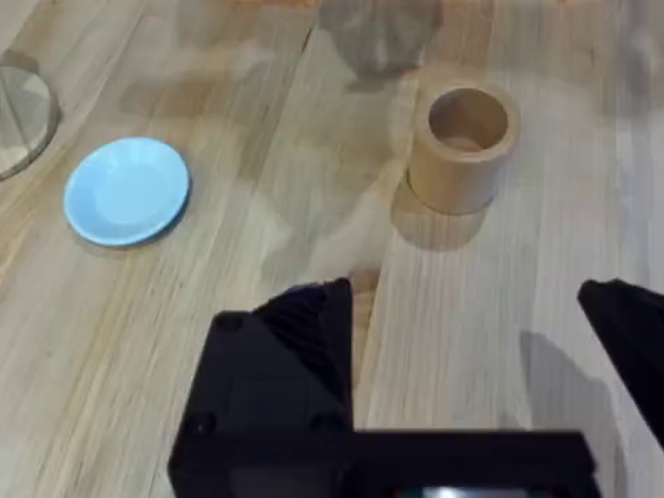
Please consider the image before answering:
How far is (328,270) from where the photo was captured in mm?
306

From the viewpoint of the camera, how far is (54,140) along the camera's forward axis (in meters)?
0.36

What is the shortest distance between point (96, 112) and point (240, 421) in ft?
1.08

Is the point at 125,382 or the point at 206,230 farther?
the point at 206,230

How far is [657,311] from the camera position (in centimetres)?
14.3

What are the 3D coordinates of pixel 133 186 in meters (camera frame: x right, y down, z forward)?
(-0.130, -0.041, 0.336)

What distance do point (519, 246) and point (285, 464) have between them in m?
0.25

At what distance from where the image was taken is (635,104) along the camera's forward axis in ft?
1.12

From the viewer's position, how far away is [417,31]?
38.2 centimetres

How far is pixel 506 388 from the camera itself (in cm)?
27.0

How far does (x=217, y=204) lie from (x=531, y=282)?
202 mm

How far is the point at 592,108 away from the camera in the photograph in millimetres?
342

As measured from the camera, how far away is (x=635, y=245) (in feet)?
0.98

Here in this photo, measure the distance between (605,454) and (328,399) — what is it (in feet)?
0.69

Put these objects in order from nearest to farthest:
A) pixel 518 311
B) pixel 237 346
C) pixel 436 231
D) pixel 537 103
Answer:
pixel 237 346
pixel 518 311
pixel 436 231
pixel 537 103

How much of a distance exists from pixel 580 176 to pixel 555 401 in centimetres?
14.7

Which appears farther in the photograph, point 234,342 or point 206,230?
point 206,230

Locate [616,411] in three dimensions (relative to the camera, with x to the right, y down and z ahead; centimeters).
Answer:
(15.1, 8.6, 26.0)

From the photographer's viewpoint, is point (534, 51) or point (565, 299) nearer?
point (565, 299)

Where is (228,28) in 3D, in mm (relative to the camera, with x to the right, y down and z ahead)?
(-80, -171, 397)

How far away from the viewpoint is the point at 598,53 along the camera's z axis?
362 mm

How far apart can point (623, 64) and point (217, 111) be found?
0.962 feet

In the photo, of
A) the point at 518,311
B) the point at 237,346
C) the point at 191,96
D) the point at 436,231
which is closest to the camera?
the point at 237,346
